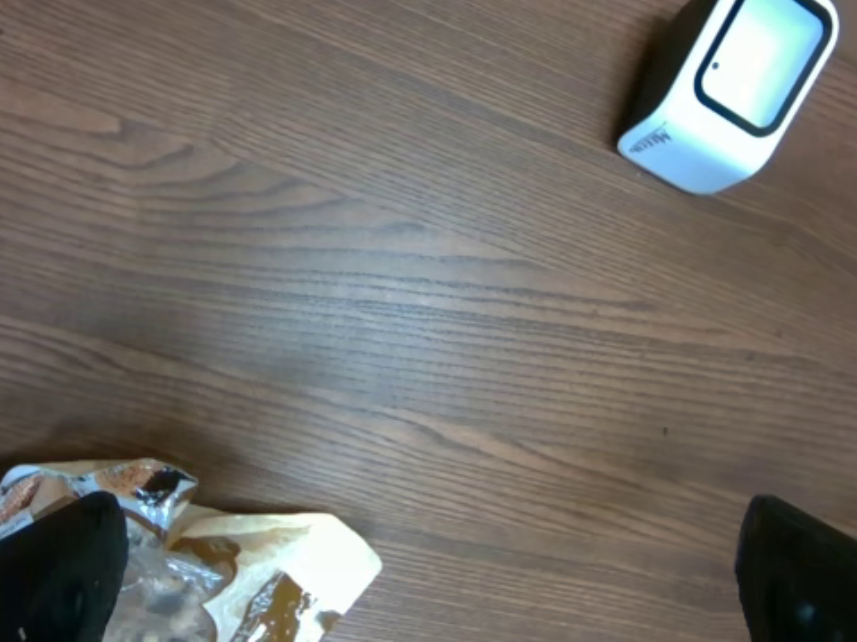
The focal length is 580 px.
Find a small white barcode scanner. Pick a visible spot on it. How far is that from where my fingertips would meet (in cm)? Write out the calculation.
Where the fingertips would meet: pixel (420, 527), depth ≈ 9.5 cm
Small white barcode scanner: pixel (741, 52), depth ≈ 36.3 cm
Ahead = object depth - fingertip depth = 36.3 - 9.5 = 26.8 cm
Right of the fingertips ≈ 20.0 cm
Down from the fingertips ≈ -20.4 cm
Total distance = sqrt(ahead^2 + right^2 + down^2) = sqrt(26.8^2 + 20.0^2 + (-20.4)^2) = 39.2 cm
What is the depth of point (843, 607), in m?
0.065
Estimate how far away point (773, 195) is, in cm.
46.7
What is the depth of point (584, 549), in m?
0.412
